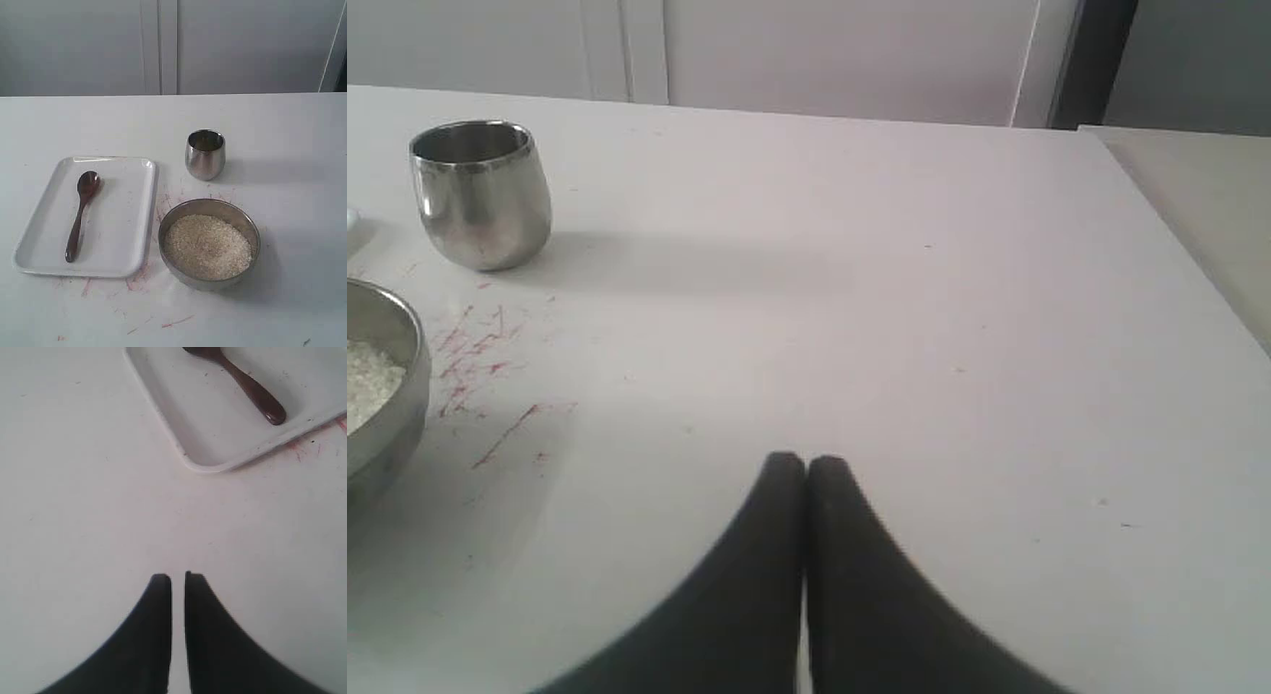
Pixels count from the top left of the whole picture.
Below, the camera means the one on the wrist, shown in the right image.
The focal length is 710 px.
what is distance of the cup located at 482,192 to the camera
Answer in cm. Return JSON.
=> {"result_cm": 41.7}
please estimate depth for the bowl located at 382,381
Answer in cm. Return JSON.
=> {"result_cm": 30.0}
Which one is farther, camera-wise: the spot at 397,237 or the spot at 836,156? Return JSON.
=> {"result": "spot at 836,156"}
Measured from the camera, is the spot at 482,81 farther than the spot at 824,285? Return JSON.
=> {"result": true}
If I'm looking through this camera, how far away is the spot at 682,197 in cm? Return JSON.
=> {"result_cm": 55.3}
Estimate how far from the lens the spot at 387,485 is. Answer in cm. Return JSON.
=> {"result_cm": 26.7}
distance from the spot at 836,156 to the cup located at 482,192 in cm? Return JSON.
=> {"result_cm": 31.8}
Depth of the spot at 1181,235 from the viewer in cm? Return JSON.
=> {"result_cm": 56.3}
